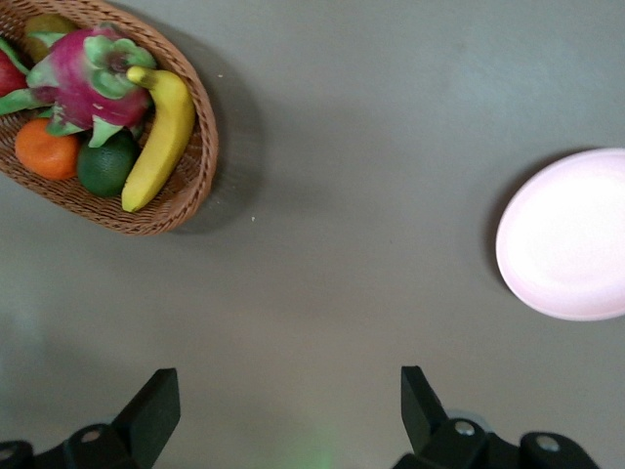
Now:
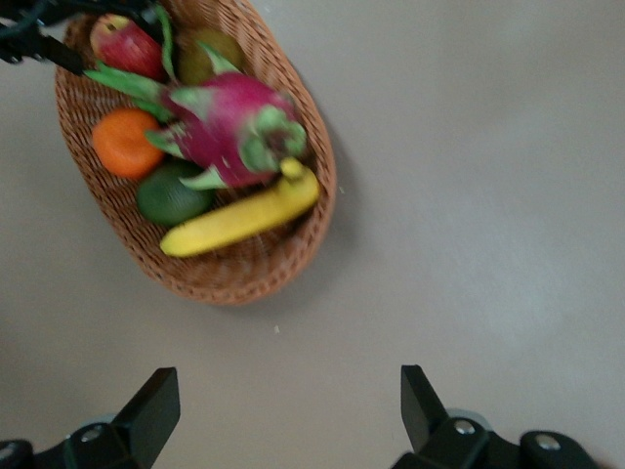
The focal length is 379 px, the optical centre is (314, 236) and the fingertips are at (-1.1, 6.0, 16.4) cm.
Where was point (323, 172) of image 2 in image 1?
[177, 66]
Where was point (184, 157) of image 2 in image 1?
[81, 129]
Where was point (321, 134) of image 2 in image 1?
[157, 37]
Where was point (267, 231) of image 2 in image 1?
[186, 146]
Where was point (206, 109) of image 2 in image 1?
[53, 75]
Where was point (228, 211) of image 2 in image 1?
[146, 150]
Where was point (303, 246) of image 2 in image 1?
[205, 135]
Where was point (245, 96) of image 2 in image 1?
[72, 45]
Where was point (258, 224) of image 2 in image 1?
[171, 144]
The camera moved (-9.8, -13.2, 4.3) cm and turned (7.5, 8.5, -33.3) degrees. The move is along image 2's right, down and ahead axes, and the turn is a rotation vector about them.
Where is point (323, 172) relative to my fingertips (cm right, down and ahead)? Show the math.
In image 1: (177, 66)
Lens distortion: small
Without the rotation = (177, 66) rotated by (-7.5, -8.5, 33.3) degrees = (227, 53)
Shift in y = 53 - 172 = -119 px
Pixels from centre = 53 - 236 = -183 px
Depth = (focal length · move down - pixels from centre · move ahead) / shift = (379 · (-13.2) - (-183) · 4.3) / (-119) = (-5002.8 - (-786.9)) / (-119) = -4215.9 / (-119) = 35.4 cm
Right of the camera = (x - centre x) · depth / focal length = (323 - 314) · 35.4 / 379 = 0.8 cm
Down from the camera = (y - centre y) · depth / focal length = (172 - 236) · 35.4 / 379 = -6.0 cm
Offset = (right, down, depth) - fingertips = (0.8, -6.0, 35.4) - (-1.1, 6.0, 16.4) = (1.9, -12.0, 19.0) cm
Would the fingertips close on that exact spot? no
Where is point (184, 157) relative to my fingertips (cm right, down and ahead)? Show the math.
In image 1: (81, 129)
Lens distortion: small
Without the rotation = (81, 129) rotated by (-7.5, -8.5, 33.3) degrees = (105, 42)
Shift in y = 42 - 157 = -115 px
Pixels from centre = 42 - 236 = -194 px
Depth = (focal length · move down - pixels from centre · move ahead) / shift = (379 · (-13.2) - (-194) · 4.3) / (-115) = (-5002.8 - (-834.2)) / (-115) = -4168.6 / (-115) = 36.2 cm
Right of the camera ≈ -12.6 cm
Down from the camera ≈ -7.5 cm
Offset = (right, down, depth) - fingertips = (-12.6, -7.5, 36.2) - (-1.1, 6.0, 16.4) = (-11.5, -13.5, 19.8) cm
Would the fingertips close on that exact spot? no
